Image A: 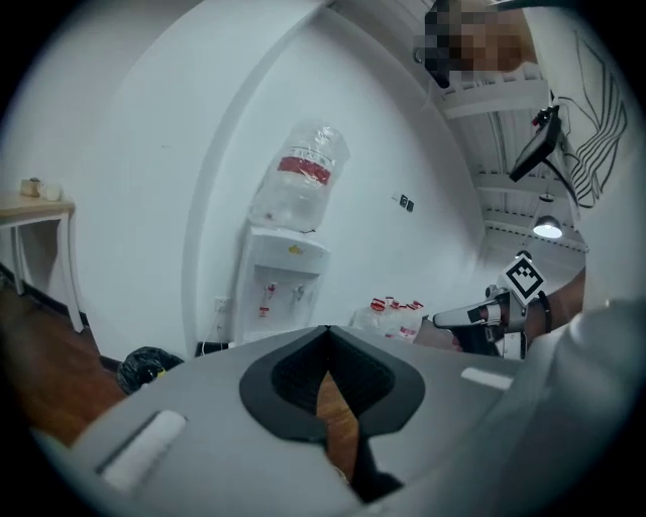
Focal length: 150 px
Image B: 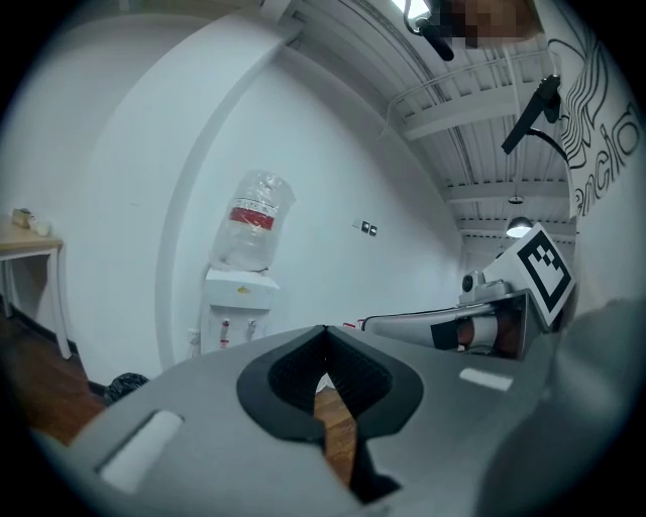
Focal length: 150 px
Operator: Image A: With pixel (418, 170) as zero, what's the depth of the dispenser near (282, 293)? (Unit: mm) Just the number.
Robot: -665
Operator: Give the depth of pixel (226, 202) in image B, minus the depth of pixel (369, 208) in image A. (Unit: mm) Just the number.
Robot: -304
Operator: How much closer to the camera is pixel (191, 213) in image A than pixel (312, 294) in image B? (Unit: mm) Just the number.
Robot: 708
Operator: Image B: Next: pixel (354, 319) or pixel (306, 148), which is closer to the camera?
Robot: pixel (306, 148)
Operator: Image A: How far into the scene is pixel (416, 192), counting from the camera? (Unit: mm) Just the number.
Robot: 1268
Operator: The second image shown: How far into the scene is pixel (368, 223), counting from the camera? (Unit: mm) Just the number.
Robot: 1384
